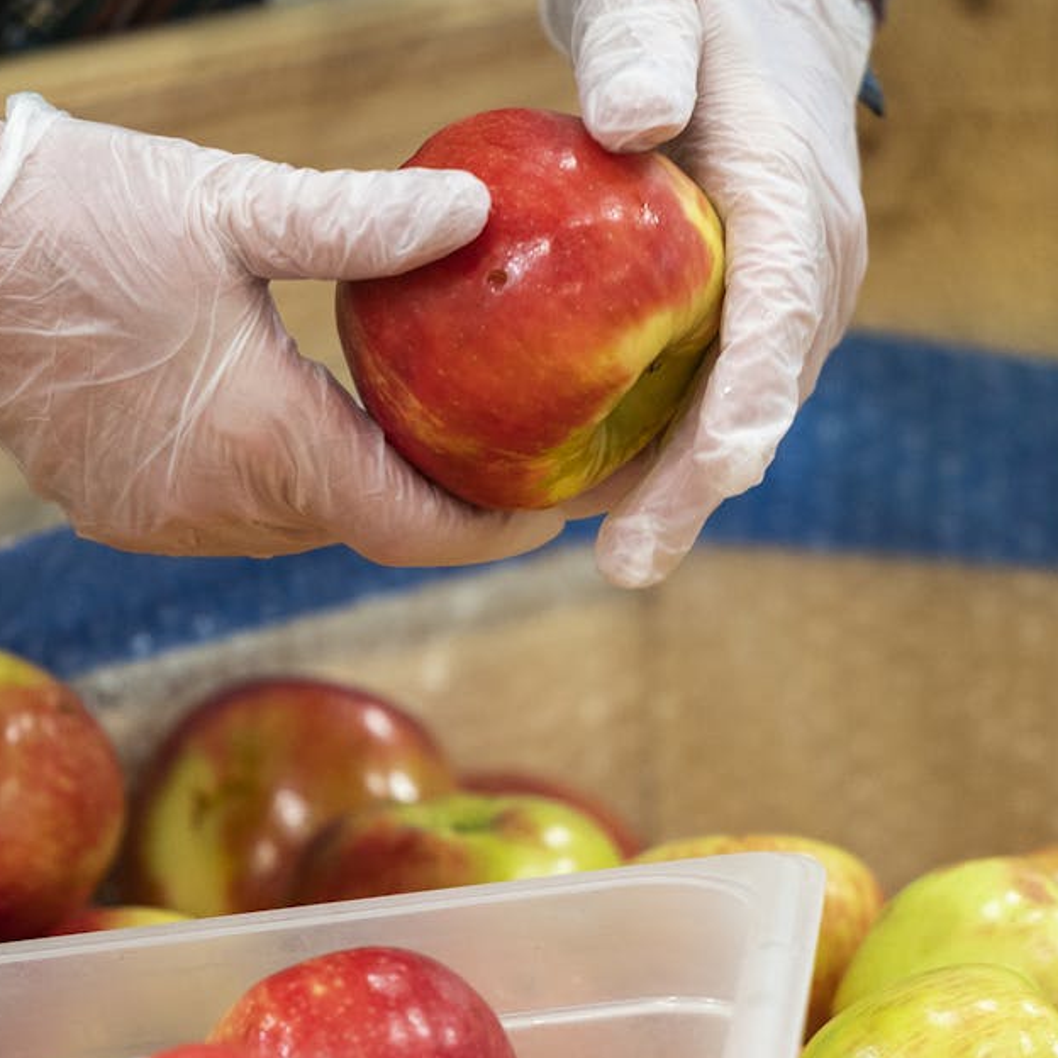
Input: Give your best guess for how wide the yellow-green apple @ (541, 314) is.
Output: 78 mm.
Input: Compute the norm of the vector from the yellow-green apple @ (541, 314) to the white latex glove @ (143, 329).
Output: 96 mm.
